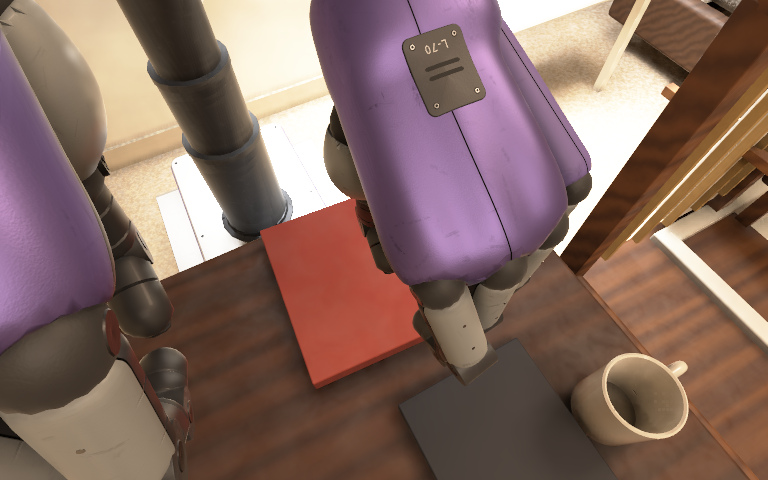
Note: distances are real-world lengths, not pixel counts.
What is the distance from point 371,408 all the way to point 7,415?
1.346 ft

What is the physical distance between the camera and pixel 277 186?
3.714ft

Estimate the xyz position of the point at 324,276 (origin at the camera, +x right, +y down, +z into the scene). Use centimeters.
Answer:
(-7.5, 4.6, 53.1)

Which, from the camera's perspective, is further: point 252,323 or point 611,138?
point 611,138

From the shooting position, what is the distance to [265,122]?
71.81 inches

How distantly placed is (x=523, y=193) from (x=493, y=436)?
12.71 inches

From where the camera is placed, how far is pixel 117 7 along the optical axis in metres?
1.29

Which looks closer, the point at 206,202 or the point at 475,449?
the point at 475,449

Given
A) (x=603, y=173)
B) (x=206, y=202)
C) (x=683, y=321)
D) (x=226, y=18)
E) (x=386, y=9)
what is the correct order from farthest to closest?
(x=603, y=173) → (x=226, y=18) → (x=206, y=202) → (x=683, y=321) → (x=386, y=9)

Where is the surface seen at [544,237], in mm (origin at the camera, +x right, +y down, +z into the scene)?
(85, -1, 225)

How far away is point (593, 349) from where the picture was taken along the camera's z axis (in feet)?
1.66

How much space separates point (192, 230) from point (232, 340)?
0.93m

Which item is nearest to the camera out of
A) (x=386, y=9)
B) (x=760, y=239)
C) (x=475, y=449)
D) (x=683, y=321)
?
(x=386, y=9)

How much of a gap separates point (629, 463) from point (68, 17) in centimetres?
169.2

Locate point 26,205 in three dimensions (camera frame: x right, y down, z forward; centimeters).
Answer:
(-7.6, -0.7, 8.9)

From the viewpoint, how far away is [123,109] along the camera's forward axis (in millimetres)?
1535

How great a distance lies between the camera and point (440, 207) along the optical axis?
0.679 ft

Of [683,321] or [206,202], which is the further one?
[206,202]

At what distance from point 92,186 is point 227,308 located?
37.4cm

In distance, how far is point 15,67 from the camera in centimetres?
10.2

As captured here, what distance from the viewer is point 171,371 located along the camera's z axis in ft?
0.68

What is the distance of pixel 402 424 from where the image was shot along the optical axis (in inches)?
18.26

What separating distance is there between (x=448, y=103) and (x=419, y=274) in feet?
0.28
